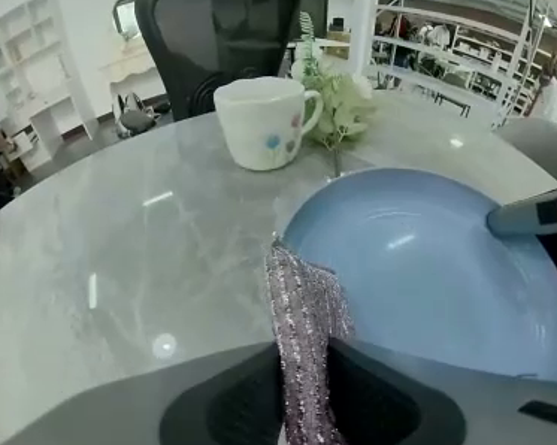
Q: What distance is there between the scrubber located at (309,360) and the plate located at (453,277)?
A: roughly 15.6 cm
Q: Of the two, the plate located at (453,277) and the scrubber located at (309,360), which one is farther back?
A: the plate
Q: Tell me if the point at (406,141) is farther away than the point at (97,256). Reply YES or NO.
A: YES
